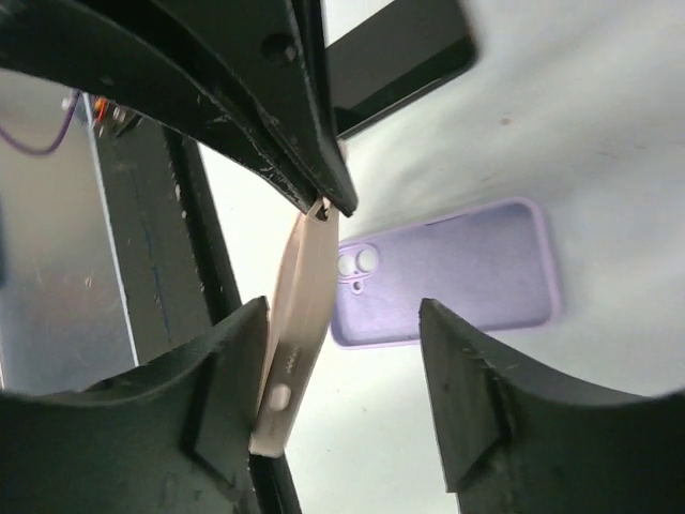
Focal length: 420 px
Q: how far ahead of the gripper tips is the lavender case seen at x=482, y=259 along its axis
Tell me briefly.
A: I'd say 7.8 cm.
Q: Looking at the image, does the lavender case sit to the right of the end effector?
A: Yes
